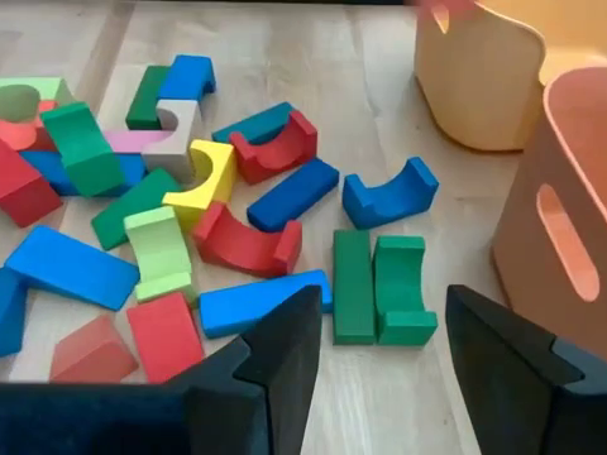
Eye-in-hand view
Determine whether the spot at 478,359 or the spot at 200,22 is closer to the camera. The spot at 478,359 is closest.
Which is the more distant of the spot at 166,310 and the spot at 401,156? It would be the spot at 401,156.
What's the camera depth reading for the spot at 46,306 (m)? Around 0.258m.
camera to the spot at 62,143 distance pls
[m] Looks like 0.294m.
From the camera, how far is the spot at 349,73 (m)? The spot at 349,73 sits about 0.403m away.
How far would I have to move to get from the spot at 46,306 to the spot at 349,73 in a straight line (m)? I'd say 0.315m.
